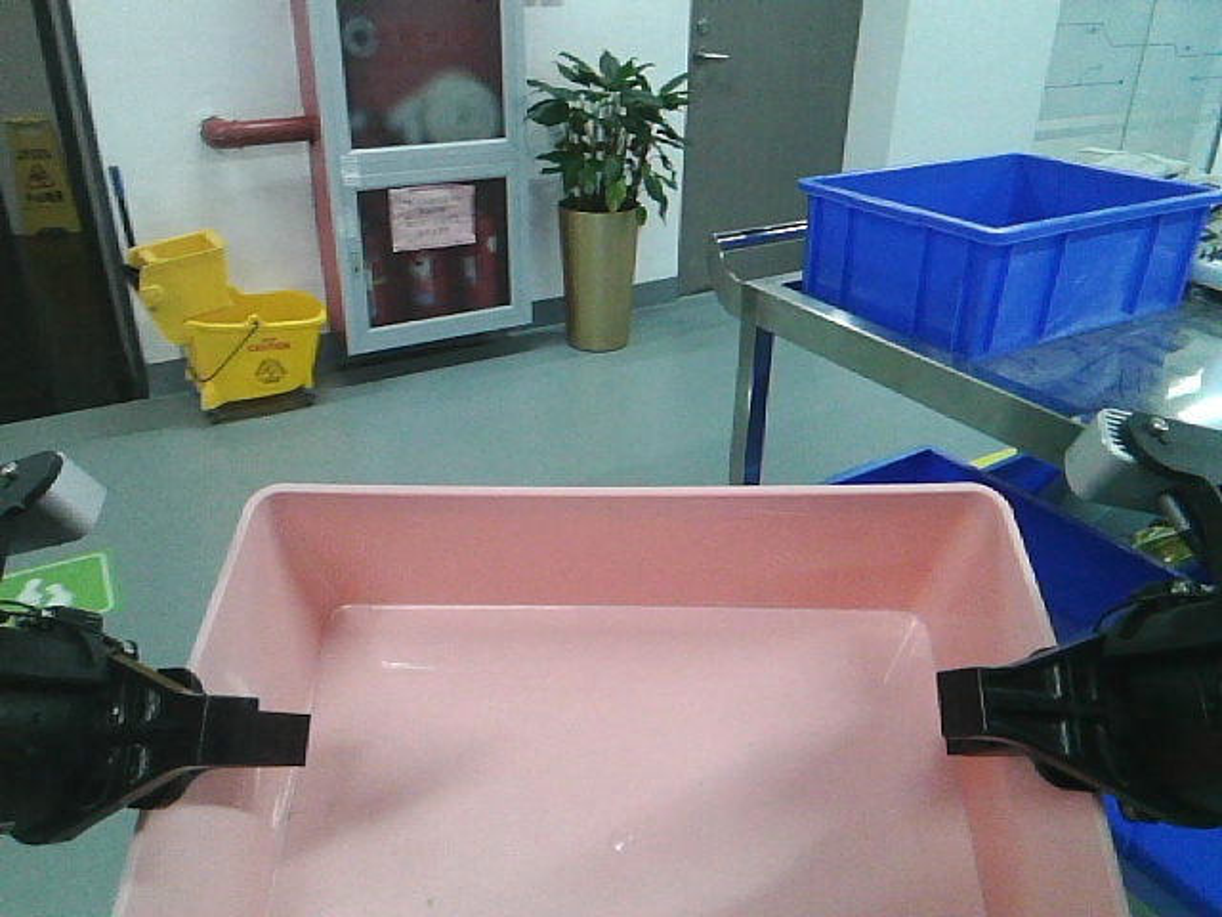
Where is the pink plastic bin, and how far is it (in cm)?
(516, 700), 44.8 cm
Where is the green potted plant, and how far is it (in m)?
(611, 159), 3.283 m
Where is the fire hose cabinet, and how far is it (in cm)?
(430, 144), 311.7 cm
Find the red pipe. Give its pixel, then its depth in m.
(220, 132), 3.018 m
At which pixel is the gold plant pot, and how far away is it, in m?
(598, 247), 3.319 m
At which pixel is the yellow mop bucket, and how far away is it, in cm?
(247, 352), 305.4 cm
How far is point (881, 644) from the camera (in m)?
0.462
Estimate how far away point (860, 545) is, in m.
0.425
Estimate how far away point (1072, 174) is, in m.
1.469
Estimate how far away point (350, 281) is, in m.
3.184
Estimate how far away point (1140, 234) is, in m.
1.278
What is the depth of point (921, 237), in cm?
122.0
